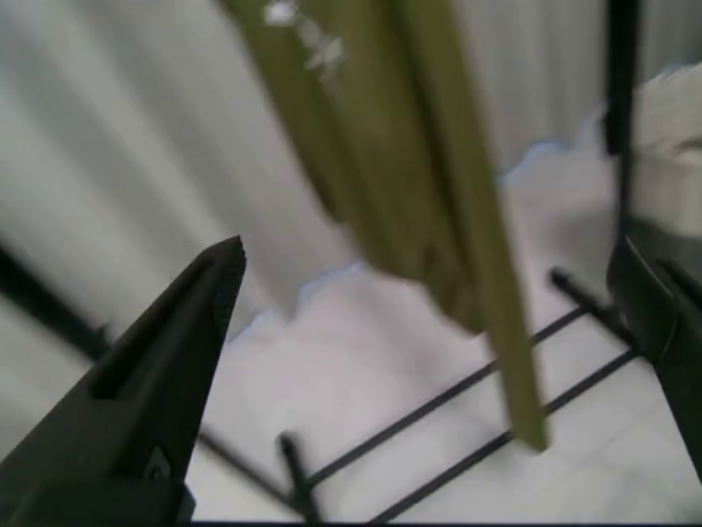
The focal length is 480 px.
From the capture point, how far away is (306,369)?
1.142 metres

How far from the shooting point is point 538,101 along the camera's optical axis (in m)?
1.350

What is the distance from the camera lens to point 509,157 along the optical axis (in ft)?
4.628

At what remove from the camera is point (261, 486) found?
0.724m

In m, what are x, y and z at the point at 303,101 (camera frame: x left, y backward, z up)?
(0.048, -0.488, 0.165)

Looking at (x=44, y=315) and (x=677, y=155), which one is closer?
(x=44, y=315)

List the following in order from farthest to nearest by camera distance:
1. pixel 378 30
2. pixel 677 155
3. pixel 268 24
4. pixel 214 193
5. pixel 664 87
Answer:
pixel 214 193 > pixel 664 87 > pixel 677 155 > pixel 268 24 > pixel 378 30

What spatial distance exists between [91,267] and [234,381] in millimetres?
421

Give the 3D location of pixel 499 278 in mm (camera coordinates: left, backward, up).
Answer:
(-129, -402, -13)

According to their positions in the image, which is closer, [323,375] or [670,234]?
[670,234]

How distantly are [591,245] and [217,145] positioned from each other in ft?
2.950

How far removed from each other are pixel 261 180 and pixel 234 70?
10.24 inches

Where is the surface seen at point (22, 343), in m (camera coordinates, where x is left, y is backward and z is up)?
(0.739, -1.116, -0.180)

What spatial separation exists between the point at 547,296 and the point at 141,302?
0.972 m

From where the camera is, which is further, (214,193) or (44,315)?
(214,193)

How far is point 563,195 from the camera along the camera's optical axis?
4.088 feet

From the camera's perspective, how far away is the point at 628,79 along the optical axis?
1.903 feet

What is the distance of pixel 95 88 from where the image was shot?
36.19 inches

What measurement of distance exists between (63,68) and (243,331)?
721mm

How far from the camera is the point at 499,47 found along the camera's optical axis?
3.981 ft

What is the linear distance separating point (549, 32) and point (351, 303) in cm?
89.4

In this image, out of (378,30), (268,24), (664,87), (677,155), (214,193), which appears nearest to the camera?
(378,30)

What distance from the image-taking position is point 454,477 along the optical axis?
2.771 feet
